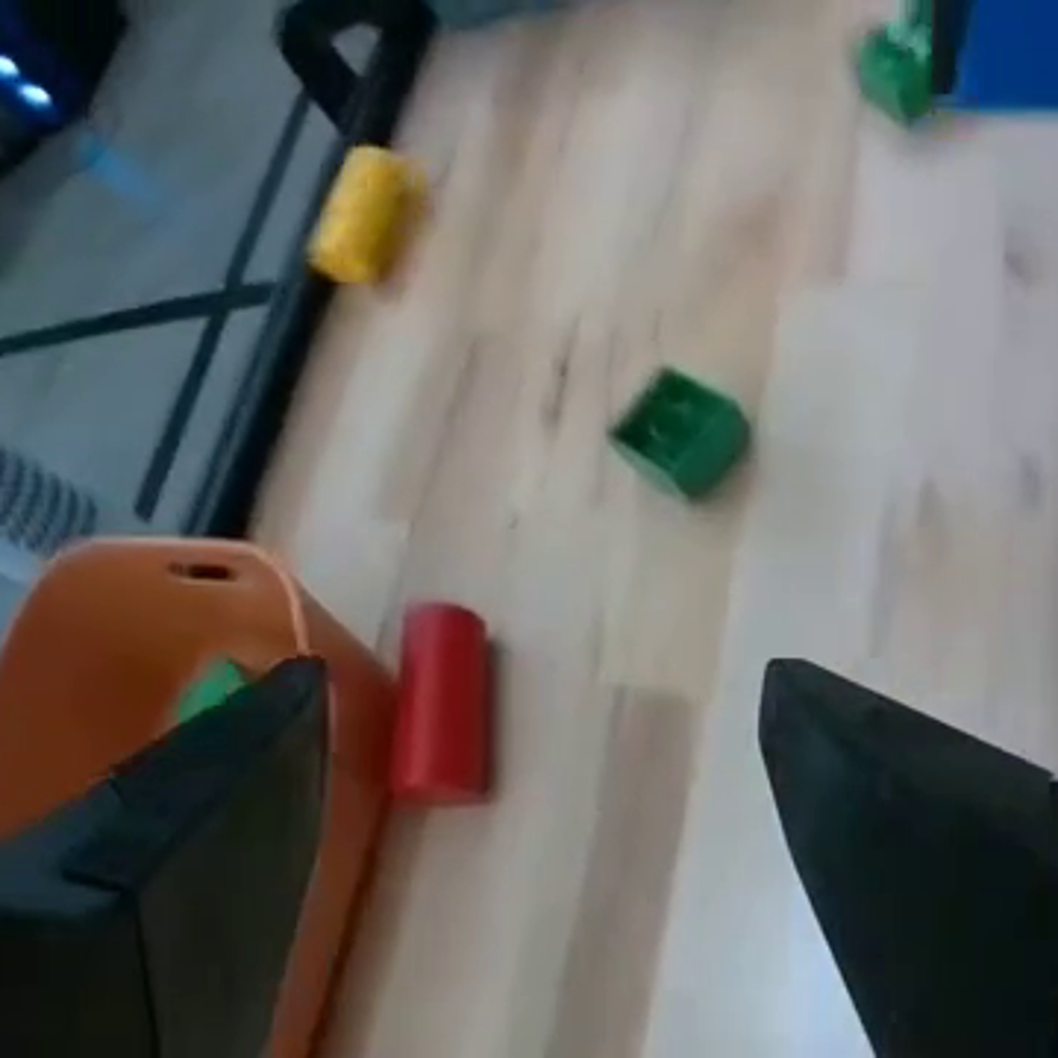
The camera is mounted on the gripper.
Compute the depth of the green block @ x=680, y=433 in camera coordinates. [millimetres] About 308 millimetres from the camera.
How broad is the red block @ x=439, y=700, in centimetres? Close to 3 centimetres.
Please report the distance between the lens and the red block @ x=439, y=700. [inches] It's about 12 inches away.
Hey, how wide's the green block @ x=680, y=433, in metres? Around 0.04 metres, I'd say.
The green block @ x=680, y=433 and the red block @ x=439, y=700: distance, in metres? 0.12 metres or so.
